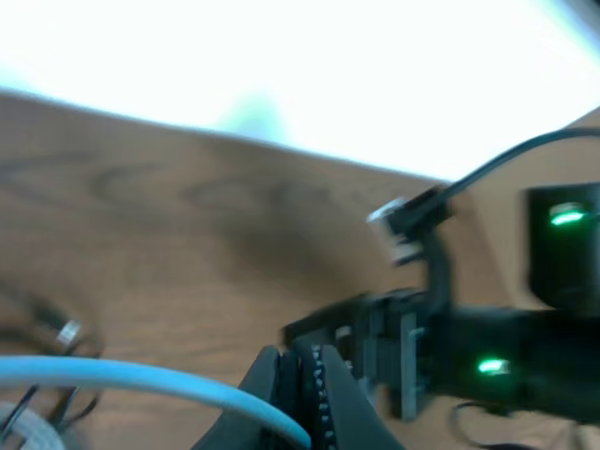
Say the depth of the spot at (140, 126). 51.5 centimetres
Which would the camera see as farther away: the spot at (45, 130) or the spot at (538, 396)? the spot at (45, 130)
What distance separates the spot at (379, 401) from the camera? 22.7 centimetres
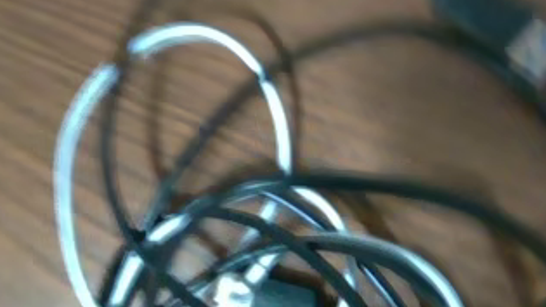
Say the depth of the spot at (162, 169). 21.1 centimetres
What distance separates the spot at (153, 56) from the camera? 21.7 centimetres
